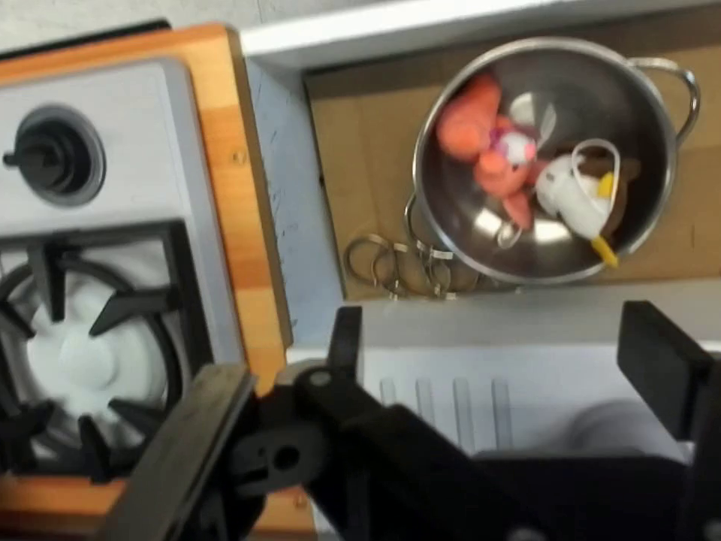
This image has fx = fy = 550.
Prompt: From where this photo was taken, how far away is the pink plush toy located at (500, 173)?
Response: 28.3 cm

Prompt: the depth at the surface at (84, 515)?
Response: 34.7 cm

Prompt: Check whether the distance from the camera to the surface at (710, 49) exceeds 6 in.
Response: Yes

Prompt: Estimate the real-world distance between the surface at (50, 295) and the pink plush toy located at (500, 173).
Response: 22.9 cm

